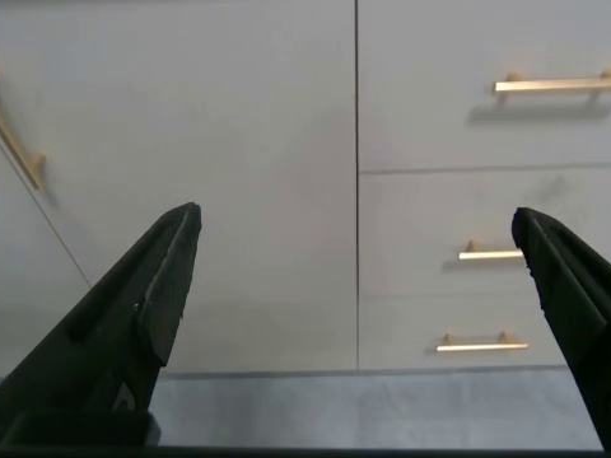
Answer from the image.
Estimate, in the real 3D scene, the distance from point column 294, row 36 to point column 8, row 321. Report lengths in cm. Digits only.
66.0

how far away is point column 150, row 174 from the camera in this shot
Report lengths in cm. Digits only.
47.0

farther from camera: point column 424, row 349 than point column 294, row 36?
Yes.

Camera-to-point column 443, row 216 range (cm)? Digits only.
49.0

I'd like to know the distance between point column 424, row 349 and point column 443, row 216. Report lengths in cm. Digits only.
29.7

